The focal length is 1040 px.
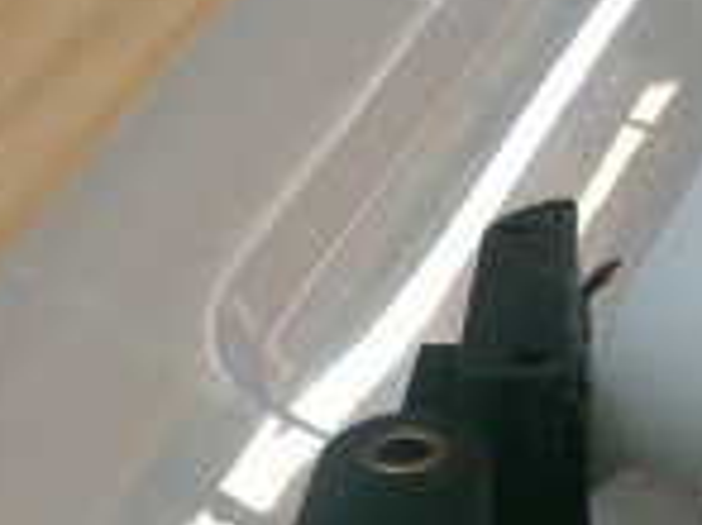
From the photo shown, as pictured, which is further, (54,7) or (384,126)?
(54,7)

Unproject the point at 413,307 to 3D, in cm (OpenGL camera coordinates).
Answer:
(2.1, -1.4, -33.3)

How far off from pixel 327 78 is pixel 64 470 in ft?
0.53

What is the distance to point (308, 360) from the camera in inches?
13.24

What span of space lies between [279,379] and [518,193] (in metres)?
0.10

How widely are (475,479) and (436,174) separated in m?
0.29

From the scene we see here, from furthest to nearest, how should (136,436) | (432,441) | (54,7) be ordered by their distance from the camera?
(54,7) → (136,436) → (432,441)

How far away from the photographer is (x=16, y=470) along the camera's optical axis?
0.35 m

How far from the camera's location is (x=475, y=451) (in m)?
0.07

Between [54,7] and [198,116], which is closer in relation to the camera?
[198,116]

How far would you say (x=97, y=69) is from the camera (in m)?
0.43

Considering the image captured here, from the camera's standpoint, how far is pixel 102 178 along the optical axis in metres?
0.40

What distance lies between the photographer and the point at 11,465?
34.9cm

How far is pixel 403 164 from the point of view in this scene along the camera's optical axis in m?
0.36

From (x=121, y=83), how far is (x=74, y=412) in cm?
13.3

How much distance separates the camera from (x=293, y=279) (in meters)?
0.35

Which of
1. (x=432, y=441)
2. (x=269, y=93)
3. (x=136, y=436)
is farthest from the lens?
(x=269, y=93)

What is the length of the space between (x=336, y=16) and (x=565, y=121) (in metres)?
0.10

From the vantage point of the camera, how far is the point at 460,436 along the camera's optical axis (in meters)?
0.08

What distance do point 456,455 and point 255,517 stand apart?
25.0 centimetres

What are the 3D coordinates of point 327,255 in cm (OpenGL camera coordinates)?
(-0.6, 0.2, -35.3)

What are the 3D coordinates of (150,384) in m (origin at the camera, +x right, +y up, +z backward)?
(-0.061, -0.039, -0.349)

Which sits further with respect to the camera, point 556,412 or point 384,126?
point 384,126
